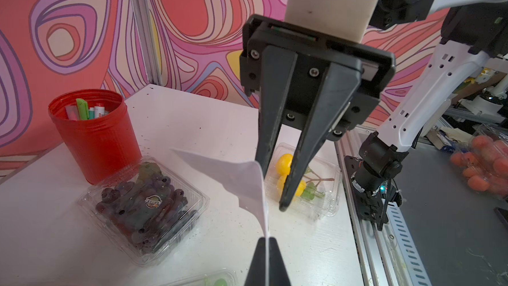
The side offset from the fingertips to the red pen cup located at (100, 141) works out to 296 mm to the left.
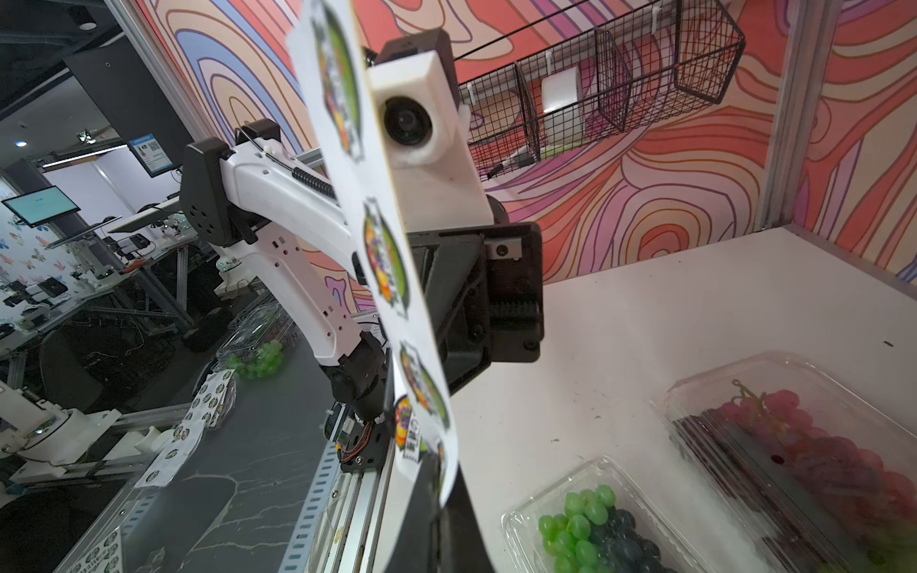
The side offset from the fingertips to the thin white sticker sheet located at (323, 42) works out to 24 mm to the left.
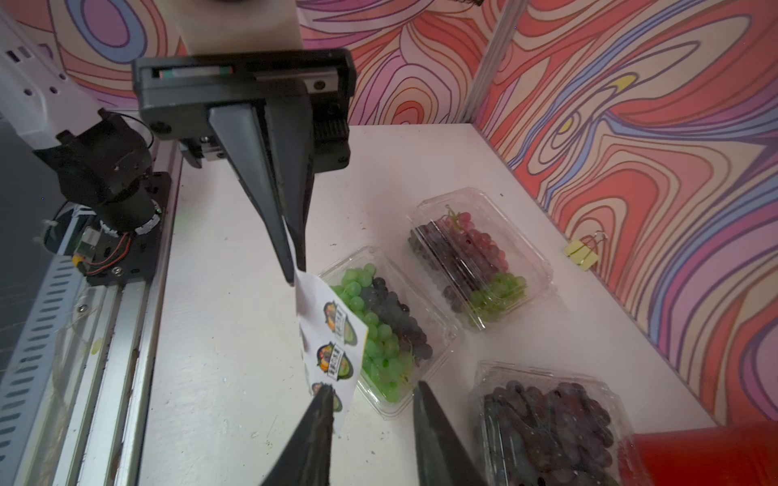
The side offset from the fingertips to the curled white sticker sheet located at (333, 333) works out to 20 mm to the left.
